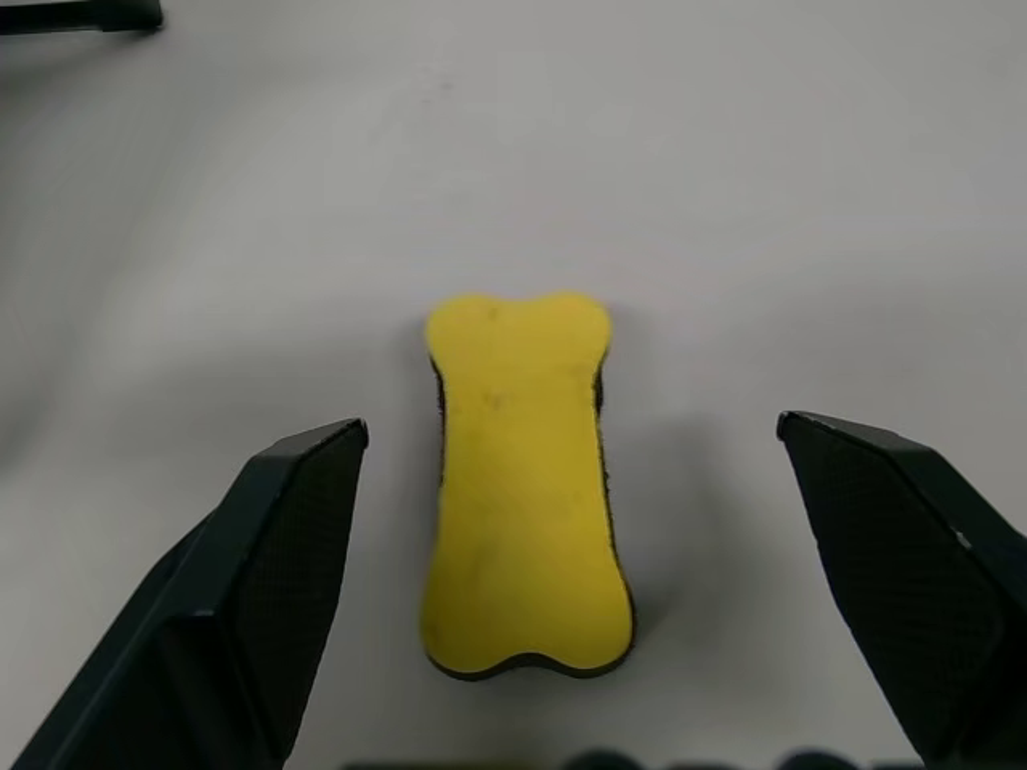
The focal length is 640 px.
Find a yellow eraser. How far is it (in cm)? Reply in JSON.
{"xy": [525, 589], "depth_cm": 9.6}
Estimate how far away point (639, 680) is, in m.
0.10
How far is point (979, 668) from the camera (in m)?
0.06
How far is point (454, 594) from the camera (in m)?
0.10
